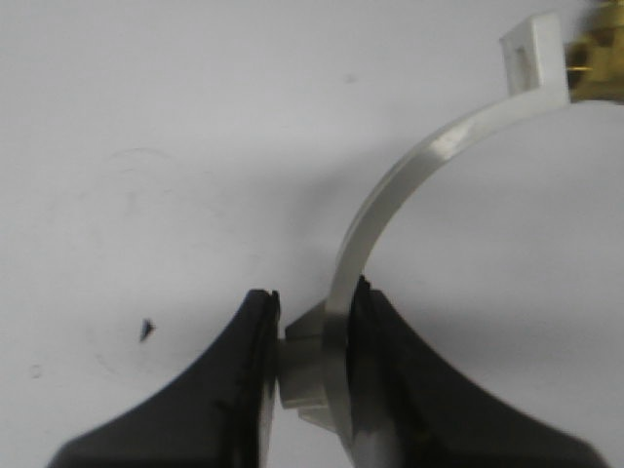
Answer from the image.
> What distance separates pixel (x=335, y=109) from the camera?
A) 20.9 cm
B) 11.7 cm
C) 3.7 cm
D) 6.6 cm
A) 20.9 cm
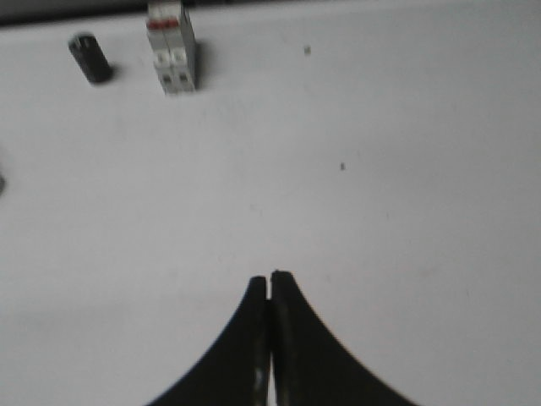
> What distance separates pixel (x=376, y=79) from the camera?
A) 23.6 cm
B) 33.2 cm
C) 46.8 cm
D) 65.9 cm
C) 46.8 cm
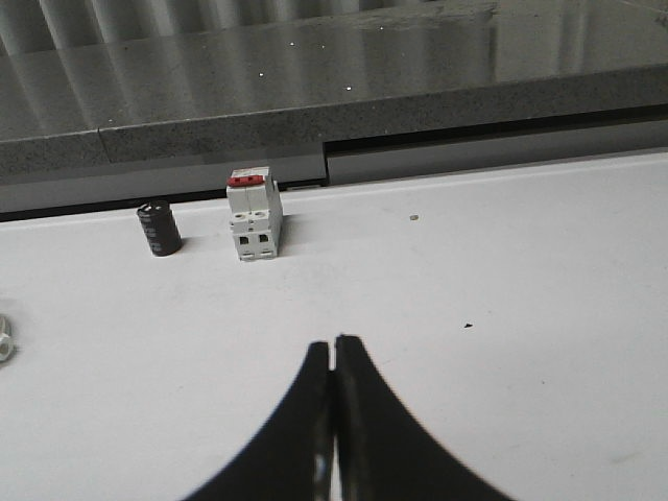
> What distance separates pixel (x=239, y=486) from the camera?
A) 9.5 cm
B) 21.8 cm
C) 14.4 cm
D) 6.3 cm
D) 6.3 cm
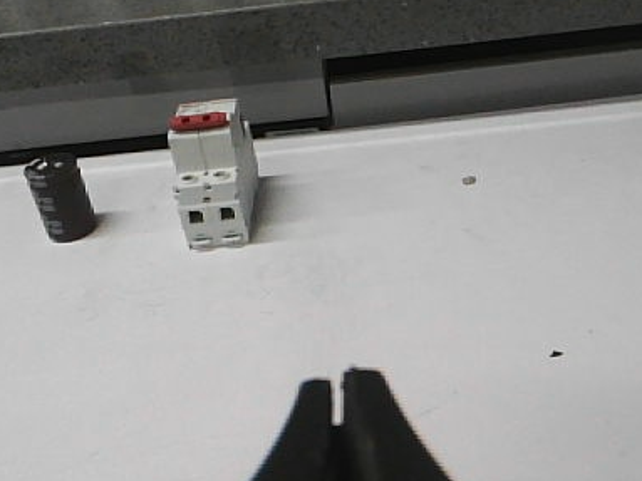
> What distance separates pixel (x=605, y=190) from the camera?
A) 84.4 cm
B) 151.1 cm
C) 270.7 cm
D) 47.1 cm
D) 47.1 cm
